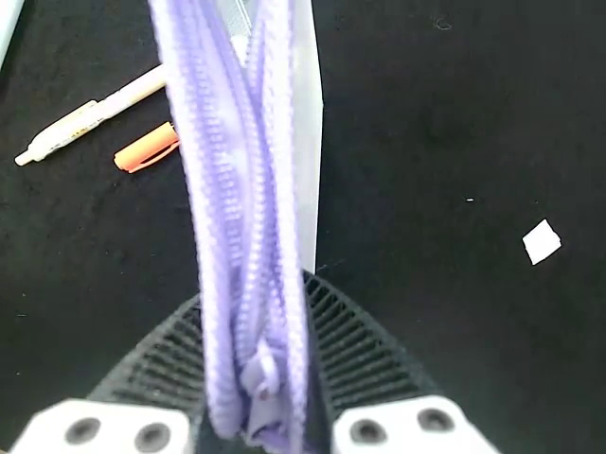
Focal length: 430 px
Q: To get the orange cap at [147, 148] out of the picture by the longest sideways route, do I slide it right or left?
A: right
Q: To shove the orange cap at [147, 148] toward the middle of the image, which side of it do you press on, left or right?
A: left
